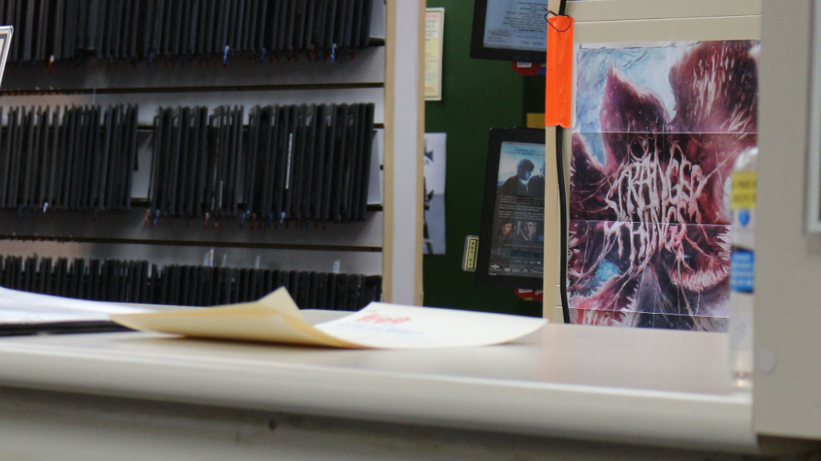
(1) Give me the depth of the plastic water bottle near (742, 268).
Solution: 6.0 feet, roughly.
(2) distance from camera to the counter top near (194, 369)?
Solution: Maybe 6.6 feet.
(3) Which of these is closer to the viewer: the surface at (682, 53) or the surface at (245, 169)?
Solution: It looks like the surface at (682, 53) is nearer.
(4) Depth of the horror creature poster near (657, 177) from the viewer?
Solution: About 11.8 feet from the camera.
